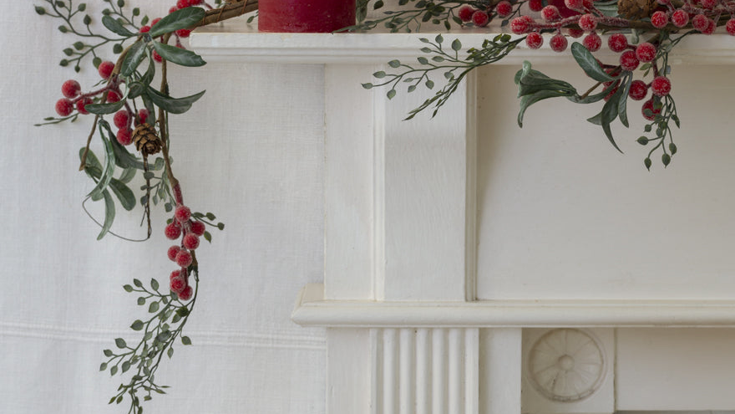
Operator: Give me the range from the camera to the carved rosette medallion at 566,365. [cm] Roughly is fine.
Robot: 106
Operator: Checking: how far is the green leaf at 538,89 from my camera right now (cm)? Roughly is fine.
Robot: 87
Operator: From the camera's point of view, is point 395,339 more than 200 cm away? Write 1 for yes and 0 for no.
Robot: 0
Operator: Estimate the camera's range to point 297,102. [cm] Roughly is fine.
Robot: 106
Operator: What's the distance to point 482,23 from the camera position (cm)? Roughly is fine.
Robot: 98
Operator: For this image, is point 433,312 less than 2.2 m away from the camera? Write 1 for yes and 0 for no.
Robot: 1
